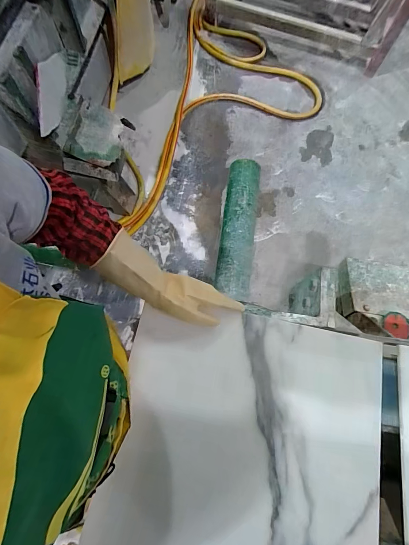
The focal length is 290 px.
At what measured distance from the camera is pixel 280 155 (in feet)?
5.06

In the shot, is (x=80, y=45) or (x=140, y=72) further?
(x=140, y=72)

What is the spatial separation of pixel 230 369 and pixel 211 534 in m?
0.23

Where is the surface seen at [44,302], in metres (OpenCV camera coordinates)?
(-0.130, 0.024, 0.237)

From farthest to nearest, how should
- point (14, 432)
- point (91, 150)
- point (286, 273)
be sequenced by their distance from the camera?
1. point (286, 273)
2. point (91, 150)
3. point (14, 432)

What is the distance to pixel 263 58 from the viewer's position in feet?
5.49

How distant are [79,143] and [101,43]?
70.9 cm

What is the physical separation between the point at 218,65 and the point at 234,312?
1.72 metres

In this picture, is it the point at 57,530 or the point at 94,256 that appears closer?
the point at 57,530

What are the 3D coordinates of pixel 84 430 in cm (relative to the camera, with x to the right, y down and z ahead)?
(-11.6, 15.3, 28.2)

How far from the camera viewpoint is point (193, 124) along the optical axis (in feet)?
5.21

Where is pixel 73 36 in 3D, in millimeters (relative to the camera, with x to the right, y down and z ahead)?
(-492, -886, 1093)

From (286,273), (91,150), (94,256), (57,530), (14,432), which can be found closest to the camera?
(14,432)

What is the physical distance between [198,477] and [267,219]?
1.21 meters

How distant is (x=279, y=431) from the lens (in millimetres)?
493

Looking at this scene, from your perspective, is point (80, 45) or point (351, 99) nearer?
point (80, 45)

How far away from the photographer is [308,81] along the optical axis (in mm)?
1649

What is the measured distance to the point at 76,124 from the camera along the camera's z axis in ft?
3.59

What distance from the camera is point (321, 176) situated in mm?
1522

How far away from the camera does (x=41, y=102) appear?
100.6 centimetres

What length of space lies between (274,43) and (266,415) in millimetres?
2022

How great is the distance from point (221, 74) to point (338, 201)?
1.01 m

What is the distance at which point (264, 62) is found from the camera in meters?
1.67
